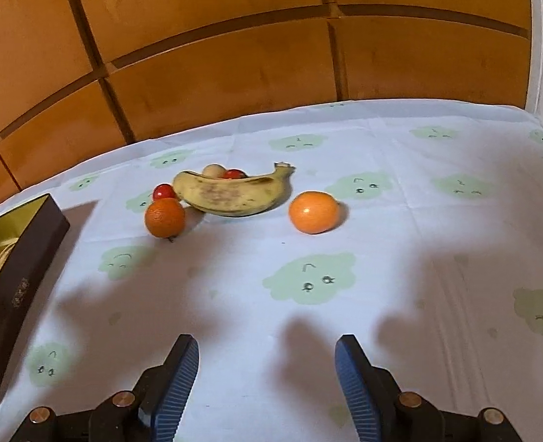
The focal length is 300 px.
[request] What's the camera depth reading for pixel (x=72, y=277)? [millimeters]
[reply] 262 millimeters.
[request] Which one's further back, pixel (x=426, y=34) or pixel (x=408, y=159)?
[reply] Pixel (x=426, y=34).
[request] In three-dimensional space, how far apart are pixel (x=260, y=339) and pixel (x=72, y=277)? [millimeters]
[reply] 219 millimeters.
[request] Who's closer to the camera, pixel (x=422, y=32) or pixel (x=260, y=339)?
[reply] Pixel (x=260, y=339).
[request] Pixel (x=293, y=48) and pixel (x=408, y=159): distance? [millimeters]
[reply] 249 millimeters.
[request] In this picture, how far from the camera is pixel (x=399, y=73)? [millimeters]
[reply] 420 millimeters.
[request] Say the depth of pixel (x=293, y=48). [millimeters]
[reply] 410 millimeters.
[request] Length of the straight line joining pixel (x=426, y=34) and pixel (x=399, y=73)? [millimeters]
[reply] 90 millimeters.
